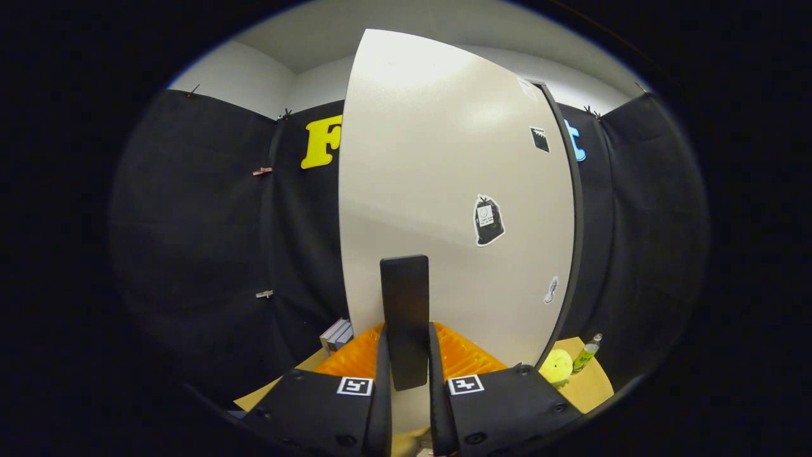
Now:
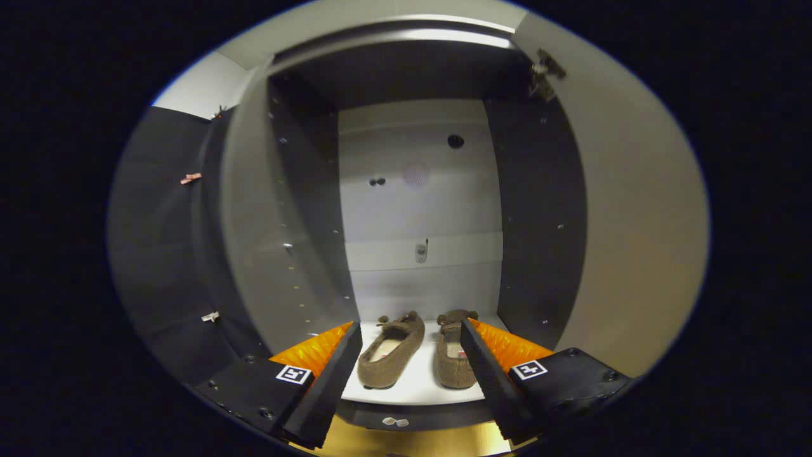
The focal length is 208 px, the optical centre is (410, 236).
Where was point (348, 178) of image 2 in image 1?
hidden
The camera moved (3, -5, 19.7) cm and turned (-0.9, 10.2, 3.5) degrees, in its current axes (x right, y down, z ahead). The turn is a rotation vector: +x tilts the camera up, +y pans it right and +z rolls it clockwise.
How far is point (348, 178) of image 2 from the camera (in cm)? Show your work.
Same point in image 1: hidden, so can't triangulate
Depth ~ 43.1 cm
